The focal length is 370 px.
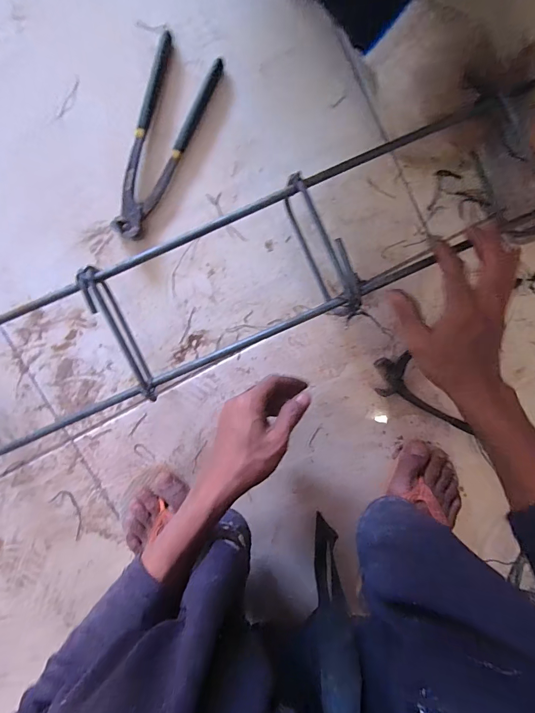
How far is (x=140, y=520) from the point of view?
430 mm

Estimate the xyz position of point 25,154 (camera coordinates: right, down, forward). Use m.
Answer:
(-0.271, -0.226, 0.414)

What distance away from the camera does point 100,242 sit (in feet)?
1.40

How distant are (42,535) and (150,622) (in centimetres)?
26.4

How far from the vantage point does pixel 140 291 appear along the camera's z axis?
0.43 meters

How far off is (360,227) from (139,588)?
0.42 m

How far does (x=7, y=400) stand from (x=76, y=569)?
22.8cm

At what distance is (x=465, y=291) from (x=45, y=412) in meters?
0.47

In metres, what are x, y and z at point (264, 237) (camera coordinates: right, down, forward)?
(-0.003, -0.139, 0.433)

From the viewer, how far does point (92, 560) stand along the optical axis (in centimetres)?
46.5

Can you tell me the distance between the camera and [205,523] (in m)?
0.31

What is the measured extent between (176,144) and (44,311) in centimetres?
24.2

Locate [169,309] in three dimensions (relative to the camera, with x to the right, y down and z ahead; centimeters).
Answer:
(-11.6, -5.5, 43.8)

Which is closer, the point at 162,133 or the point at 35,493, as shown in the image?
the point at 162,133

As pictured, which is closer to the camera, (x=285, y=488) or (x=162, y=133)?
(x=162, y=133)

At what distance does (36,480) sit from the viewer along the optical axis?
0.45 metres

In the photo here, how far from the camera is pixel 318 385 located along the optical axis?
1.507 feet

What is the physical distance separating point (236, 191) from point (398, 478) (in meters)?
0.39

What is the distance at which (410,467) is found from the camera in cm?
44.9

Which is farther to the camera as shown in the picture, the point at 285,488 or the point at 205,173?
the point at 285,488

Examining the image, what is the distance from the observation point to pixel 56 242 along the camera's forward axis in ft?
1.40
